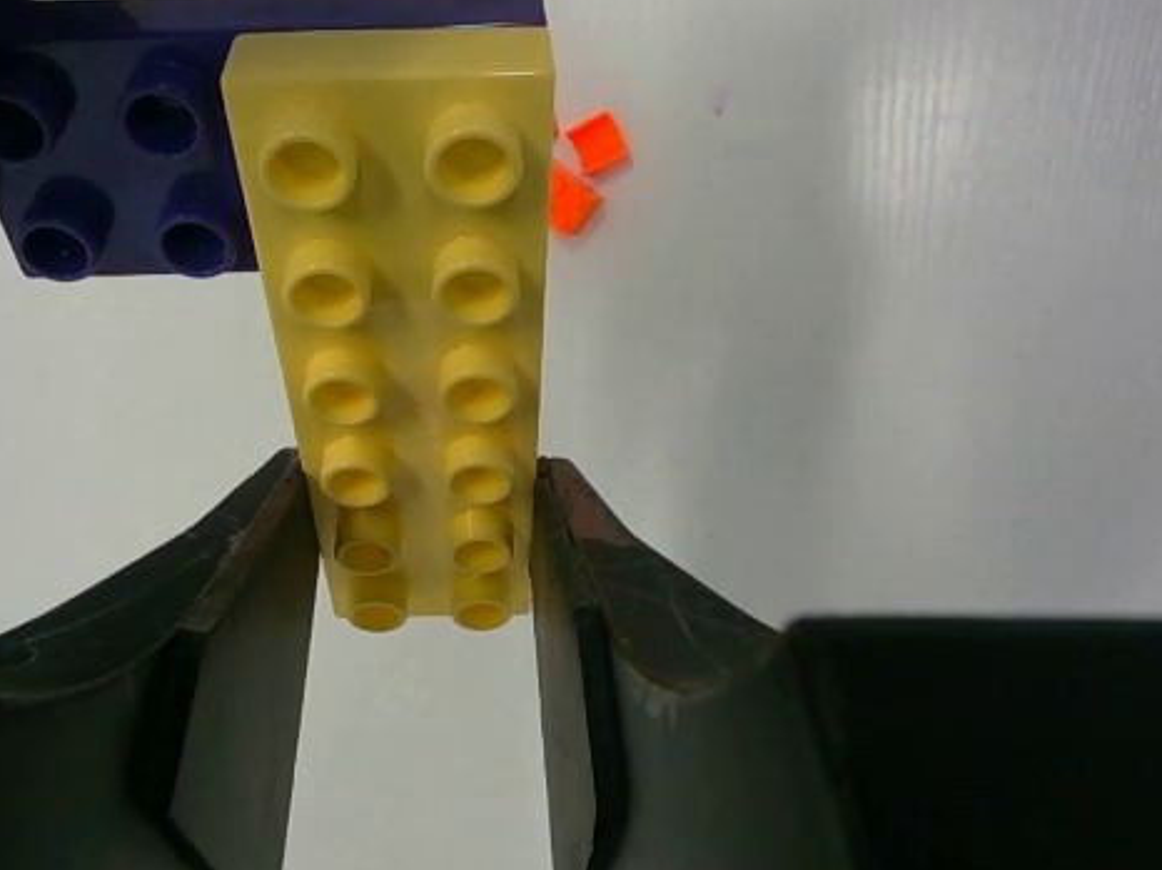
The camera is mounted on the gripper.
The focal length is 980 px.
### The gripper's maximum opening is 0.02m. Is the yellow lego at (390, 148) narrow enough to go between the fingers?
No

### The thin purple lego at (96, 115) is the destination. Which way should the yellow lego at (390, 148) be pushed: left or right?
left

